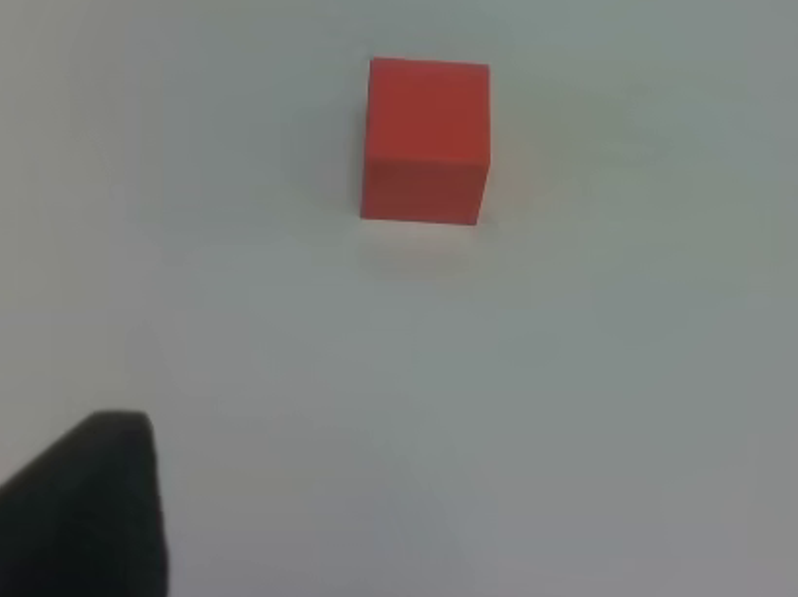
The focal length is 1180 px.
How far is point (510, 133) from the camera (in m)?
0.43
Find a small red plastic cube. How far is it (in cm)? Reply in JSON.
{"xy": [427, 133], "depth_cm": 37.3}
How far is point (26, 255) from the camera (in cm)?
37.6
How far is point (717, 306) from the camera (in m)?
0.40
